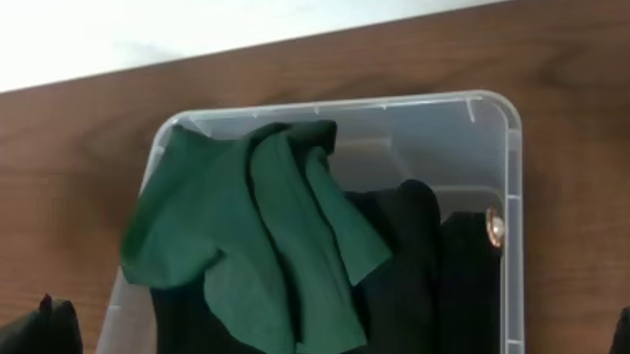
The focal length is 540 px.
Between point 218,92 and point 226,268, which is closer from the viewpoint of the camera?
point 226,268

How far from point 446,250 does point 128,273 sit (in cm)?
21.2

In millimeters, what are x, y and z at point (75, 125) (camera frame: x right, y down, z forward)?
(-295, -65, 681)

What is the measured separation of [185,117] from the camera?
43.9 centimetres

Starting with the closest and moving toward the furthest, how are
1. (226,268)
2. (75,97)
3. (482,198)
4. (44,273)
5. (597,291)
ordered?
(226,268)
(597,291)
(482,198)
(44,273)
(75,97)

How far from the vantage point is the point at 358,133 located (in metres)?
0.407

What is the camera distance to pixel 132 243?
37.9 centimetres

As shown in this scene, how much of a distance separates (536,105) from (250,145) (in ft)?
0.854

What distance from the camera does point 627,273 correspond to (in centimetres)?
38.7

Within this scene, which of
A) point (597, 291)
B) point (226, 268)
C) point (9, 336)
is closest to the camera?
point (9, 336)

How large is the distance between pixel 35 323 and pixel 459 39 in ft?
1.620

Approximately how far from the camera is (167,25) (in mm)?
598

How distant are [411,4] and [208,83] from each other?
24.6 centimetres

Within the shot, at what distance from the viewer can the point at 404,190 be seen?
35.1 centimetres

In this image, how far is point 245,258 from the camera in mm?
323

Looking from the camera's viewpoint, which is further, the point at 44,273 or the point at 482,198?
the point at 44,273

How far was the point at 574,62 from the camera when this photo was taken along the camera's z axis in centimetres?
46.2

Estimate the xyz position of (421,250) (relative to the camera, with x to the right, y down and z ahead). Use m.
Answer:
(0.063, 0.043, 0.316)

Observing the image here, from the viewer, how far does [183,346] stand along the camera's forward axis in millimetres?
369

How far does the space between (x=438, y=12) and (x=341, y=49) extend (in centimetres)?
10.7

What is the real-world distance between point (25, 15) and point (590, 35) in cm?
58.6

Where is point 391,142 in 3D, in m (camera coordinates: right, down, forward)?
(0.058, -0.027, 0.406)
